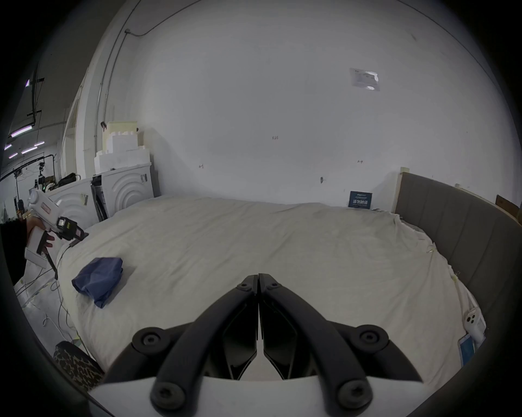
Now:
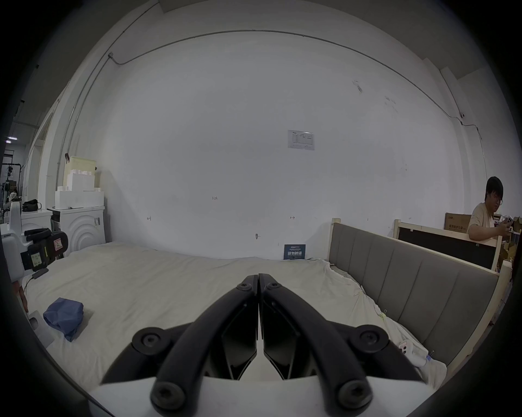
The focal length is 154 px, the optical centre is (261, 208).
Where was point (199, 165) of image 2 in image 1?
[255, 104]
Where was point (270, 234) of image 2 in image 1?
[336, 179]
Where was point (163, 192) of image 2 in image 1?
[216, 137]
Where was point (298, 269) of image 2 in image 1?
[368, 218]
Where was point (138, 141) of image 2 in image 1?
[181, 92]
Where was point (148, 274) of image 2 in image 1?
[203, 220]
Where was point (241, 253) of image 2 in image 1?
[304, 199]
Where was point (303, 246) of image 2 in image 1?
[370, 195]
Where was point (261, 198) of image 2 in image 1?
[327, 137]
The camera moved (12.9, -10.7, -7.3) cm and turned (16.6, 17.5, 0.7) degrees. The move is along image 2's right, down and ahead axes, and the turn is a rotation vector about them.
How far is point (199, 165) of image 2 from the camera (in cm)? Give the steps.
Same point in image 1: (255, 104)
Lens distortion: too large to triangulate
Depth ≈ 114.3 cm
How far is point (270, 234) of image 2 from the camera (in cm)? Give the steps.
Same point in image 1: (336, 179)
Lens distortion: too large to triangulate
Depth ≈ 118.5 cm
